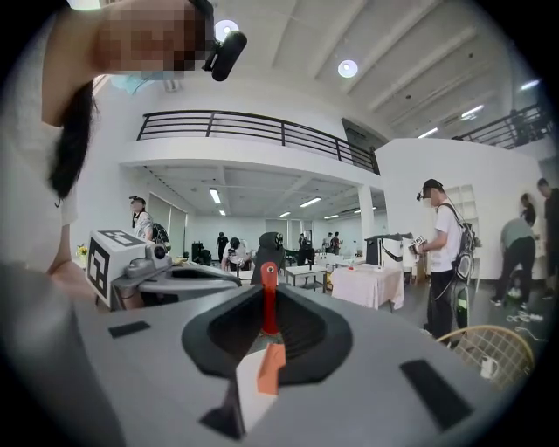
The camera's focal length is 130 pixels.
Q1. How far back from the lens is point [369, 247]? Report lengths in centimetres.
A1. 216.1 cm.

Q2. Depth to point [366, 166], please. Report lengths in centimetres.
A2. 323.6 cm or so.

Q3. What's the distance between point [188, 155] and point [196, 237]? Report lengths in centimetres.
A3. Around 483.8 cm.

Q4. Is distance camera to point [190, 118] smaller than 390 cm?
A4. Yes.

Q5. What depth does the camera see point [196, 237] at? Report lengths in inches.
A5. It's 222.7 in away.

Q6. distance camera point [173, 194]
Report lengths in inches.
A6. 146.9 in or so.

